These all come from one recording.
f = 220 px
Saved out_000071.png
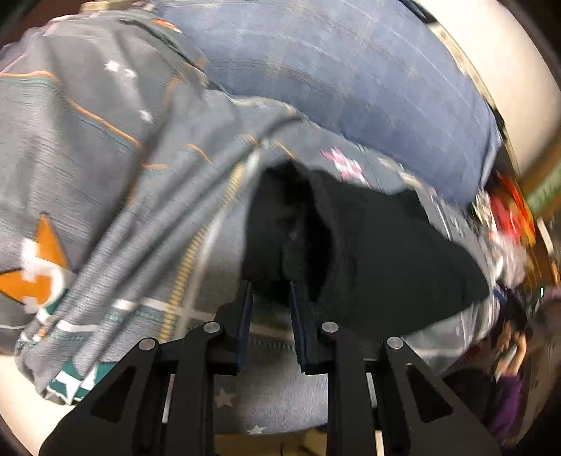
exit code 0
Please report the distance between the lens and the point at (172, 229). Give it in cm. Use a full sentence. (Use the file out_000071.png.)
In camera coordinates, the point at (172, 229) has a depth of 13.7 centimetres.

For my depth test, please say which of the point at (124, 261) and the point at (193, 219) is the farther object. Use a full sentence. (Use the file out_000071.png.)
Between the point at (124, 261) and the point at (193, 219), the object deeper in the scene is the point at (193, 219).

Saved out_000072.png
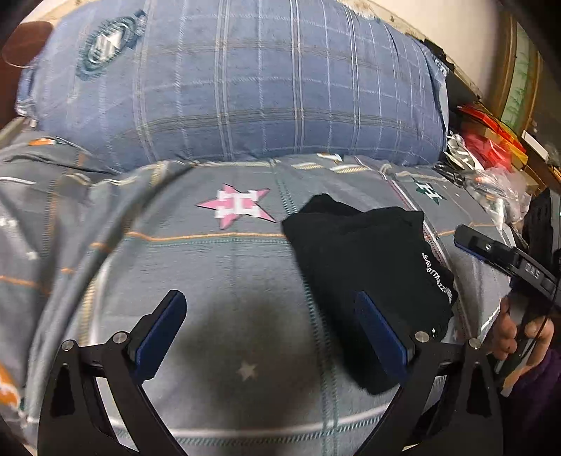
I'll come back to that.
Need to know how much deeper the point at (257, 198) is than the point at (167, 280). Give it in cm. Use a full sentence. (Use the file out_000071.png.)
From the camera, the point at (257, 198) is more distant than the point at (167, 280) by 5.7 centimetres.

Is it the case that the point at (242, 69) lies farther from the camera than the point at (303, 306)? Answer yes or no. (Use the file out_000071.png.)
Yes

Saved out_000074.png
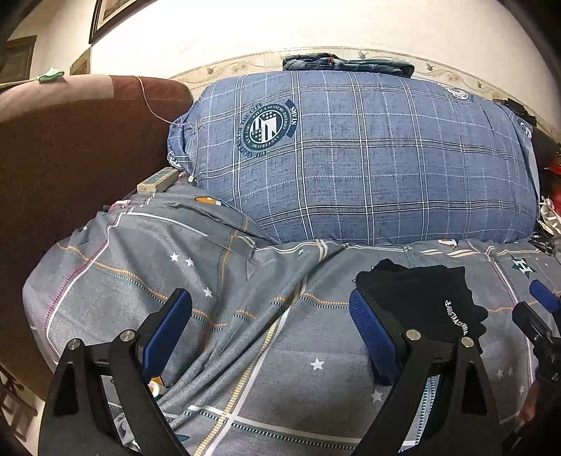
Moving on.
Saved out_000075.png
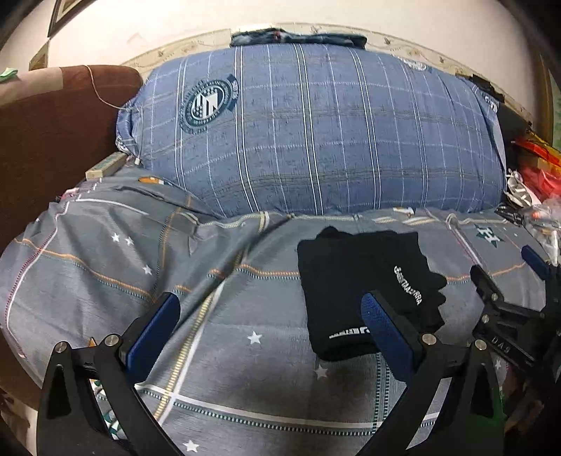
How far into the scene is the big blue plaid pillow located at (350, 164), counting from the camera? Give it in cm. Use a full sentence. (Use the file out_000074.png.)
The camera sees the big blue plaid pillow located at (350, 164) at a depth of 45.7 centimetres.

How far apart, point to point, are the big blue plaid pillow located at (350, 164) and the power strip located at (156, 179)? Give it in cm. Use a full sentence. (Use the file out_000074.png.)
The direct distance between the big blue plaid pillow located at (350, 164) and the power strip located at (156, 179) works out to 48.0 centimetres.

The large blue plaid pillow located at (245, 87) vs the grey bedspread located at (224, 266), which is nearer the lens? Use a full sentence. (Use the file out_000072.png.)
Of the large blue plaid pillow located at (245, 87) and the grey bedspread located at (224, 266), the lower depth value goes to the grey bedspread.

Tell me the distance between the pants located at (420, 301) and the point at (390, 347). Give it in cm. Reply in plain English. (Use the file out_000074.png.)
Straight-line distance, the pants located at (420, 301) to the point at (390, 347): 22.5 centimetres.

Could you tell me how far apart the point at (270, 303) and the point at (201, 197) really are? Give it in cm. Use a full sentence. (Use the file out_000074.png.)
The straight-line distance between the point at (270, 303) and the point at (201, 197) is 29.9 centimetres.

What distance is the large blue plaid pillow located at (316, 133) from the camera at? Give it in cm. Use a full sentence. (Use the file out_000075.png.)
From the lens, the large blue plaid pillow located at (316, 133) is about 44.8 centimetres away.

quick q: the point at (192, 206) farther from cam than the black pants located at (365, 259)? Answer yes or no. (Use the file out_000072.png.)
Yes

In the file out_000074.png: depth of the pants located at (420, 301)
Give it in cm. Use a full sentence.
The distance from the camera to the pants located at (420, 301) is 22.2 centimetres.

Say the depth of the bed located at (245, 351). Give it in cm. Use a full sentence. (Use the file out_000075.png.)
The bed located at (245, 351) appears at a camera distance of 21.9 centimetres.

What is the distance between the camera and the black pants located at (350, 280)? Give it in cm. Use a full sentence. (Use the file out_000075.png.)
The black pants located at (350, 280) appear at a camera distance of 23.4 centimetres.

